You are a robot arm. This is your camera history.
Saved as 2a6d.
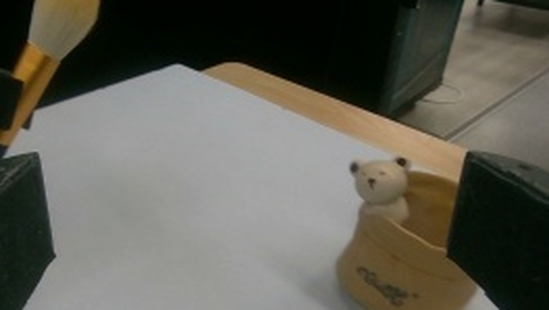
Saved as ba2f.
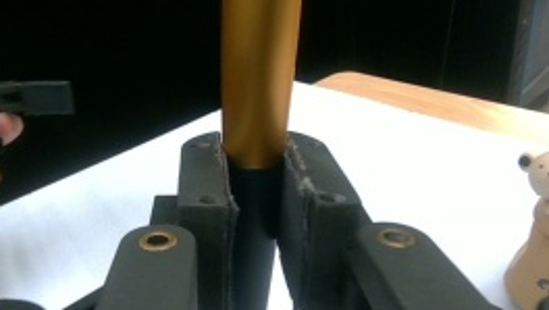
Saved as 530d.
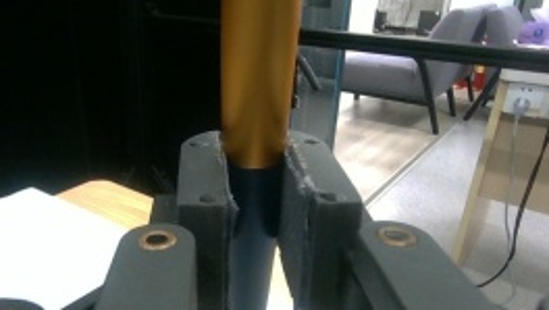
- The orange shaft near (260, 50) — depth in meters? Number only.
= 0.077
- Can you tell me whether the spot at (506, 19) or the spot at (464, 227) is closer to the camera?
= spot at (464, 227)
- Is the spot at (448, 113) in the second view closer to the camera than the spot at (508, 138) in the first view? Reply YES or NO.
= YES.
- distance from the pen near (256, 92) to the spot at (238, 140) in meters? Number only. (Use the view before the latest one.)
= 0.010
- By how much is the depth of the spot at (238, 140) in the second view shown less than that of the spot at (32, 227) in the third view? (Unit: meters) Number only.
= 0.368
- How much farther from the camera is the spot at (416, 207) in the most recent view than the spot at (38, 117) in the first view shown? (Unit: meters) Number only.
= 1.709
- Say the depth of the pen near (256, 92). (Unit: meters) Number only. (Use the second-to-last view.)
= 0.077
